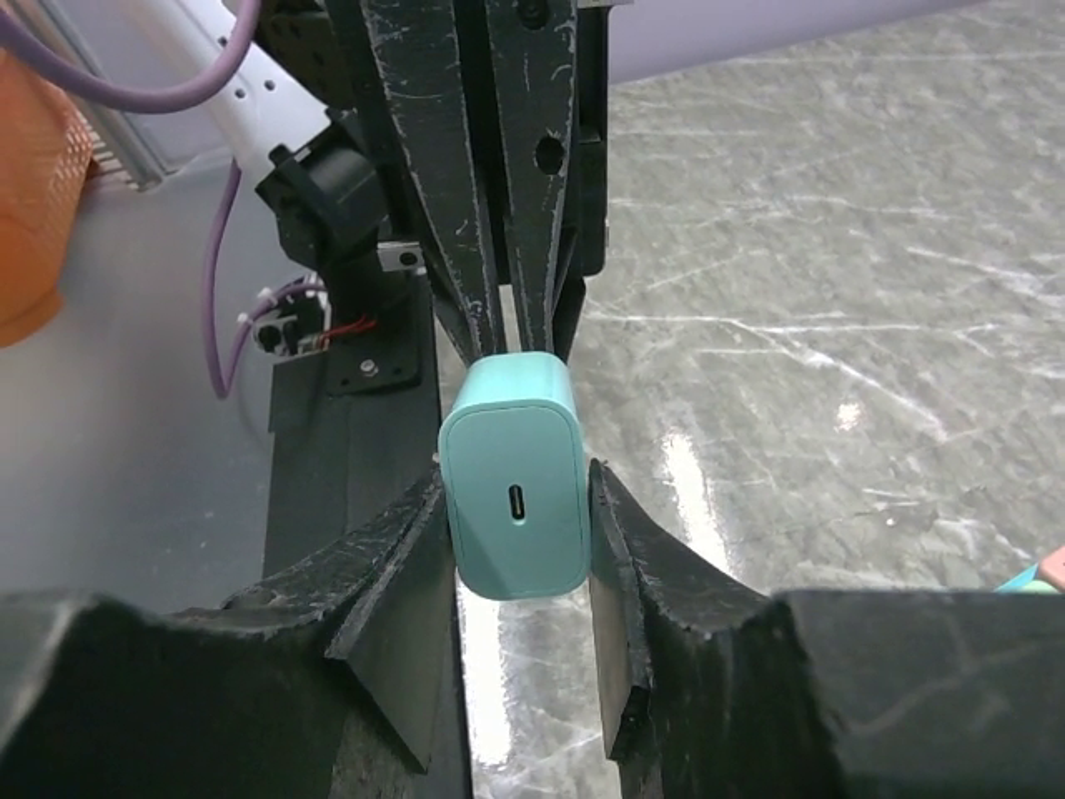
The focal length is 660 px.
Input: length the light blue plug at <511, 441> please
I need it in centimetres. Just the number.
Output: 5.4
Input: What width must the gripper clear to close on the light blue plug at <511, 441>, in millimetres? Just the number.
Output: 28
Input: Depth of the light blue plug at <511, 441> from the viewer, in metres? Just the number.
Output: 0.127
